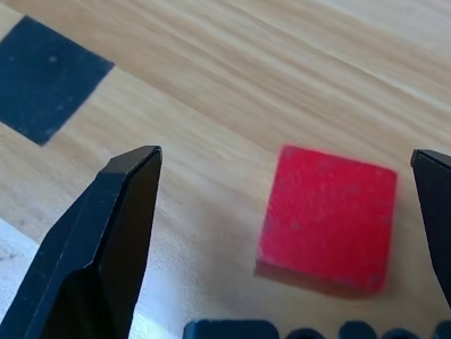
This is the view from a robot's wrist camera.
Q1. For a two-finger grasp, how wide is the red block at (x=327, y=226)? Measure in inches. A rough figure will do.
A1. 2 inches

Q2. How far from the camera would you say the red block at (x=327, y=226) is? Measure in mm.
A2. 162 millimetres

